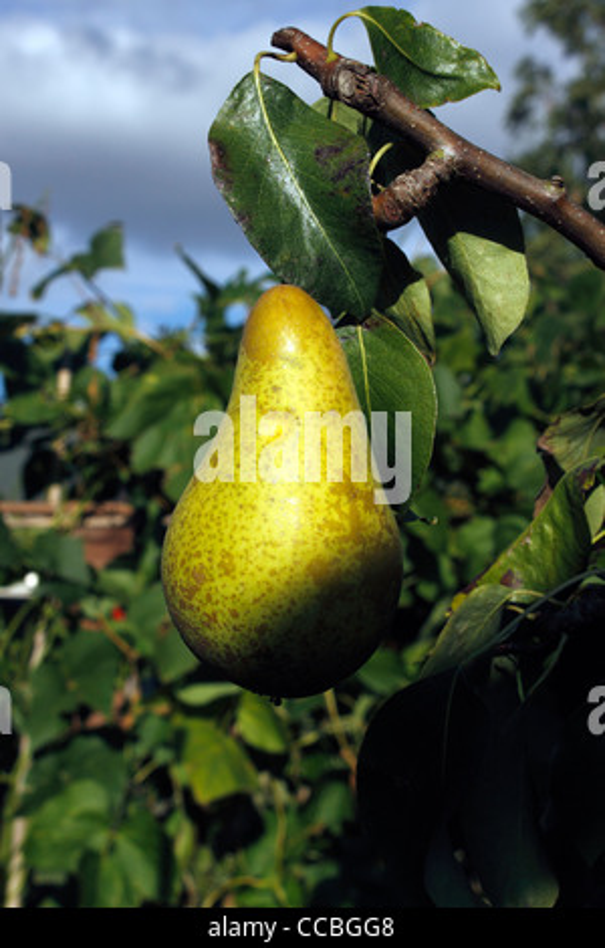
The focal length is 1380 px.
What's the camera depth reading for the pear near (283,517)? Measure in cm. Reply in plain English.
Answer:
About 36.9 centimeters from the camera.
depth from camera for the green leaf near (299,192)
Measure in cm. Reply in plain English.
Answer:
Its depth is about 38.1 centimeters.
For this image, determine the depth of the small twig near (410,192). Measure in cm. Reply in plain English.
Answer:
Somewhere near 38.2 centimeters.
